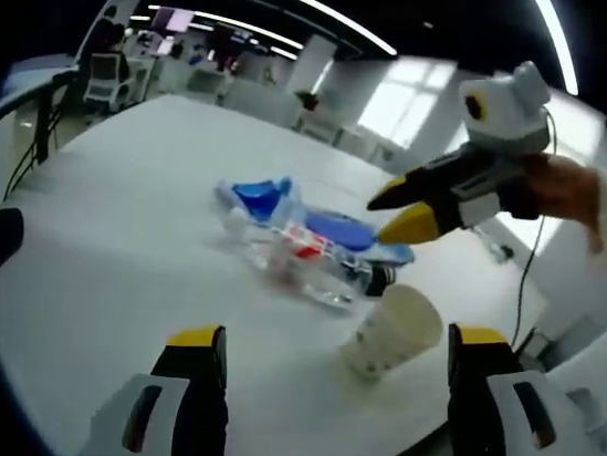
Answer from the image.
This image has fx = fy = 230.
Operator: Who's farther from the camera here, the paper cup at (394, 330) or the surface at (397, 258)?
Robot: The surface at (397, 258)
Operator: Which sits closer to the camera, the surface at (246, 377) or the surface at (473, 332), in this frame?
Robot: The surface at (473, 332)
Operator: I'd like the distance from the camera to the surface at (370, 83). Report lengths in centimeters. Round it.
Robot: 409cm
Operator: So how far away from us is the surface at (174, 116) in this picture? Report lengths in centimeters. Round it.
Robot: 58cm
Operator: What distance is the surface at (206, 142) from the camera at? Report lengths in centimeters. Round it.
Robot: 51cm
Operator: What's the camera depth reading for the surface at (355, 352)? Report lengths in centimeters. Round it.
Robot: 20cm
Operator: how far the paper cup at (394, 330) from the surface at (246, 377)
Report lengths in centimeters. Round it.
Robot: 12cm
